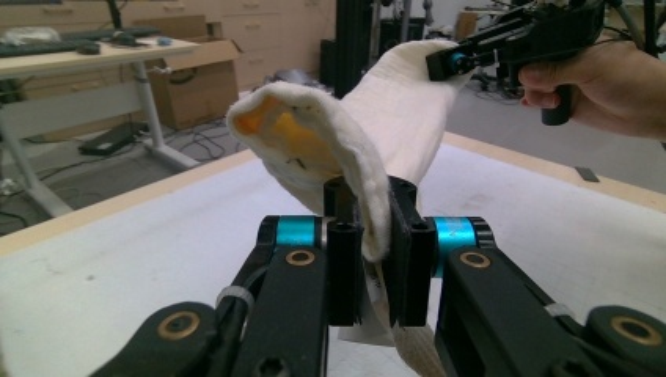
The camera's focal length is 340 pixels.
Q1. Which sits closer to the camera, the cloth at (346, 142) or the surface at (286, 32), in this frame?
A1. The cloth at (346, 142).

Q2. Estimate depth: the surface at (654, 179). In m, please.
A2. 2.0 meters.

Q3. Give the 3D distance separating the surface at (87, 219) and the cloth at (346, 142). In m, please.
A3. 0.4 meters.

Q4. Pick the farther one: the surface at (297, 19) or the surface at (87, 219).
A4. The surface at (297, 19).

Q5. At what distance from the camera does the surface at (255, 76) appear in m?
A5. 3.0 meters.

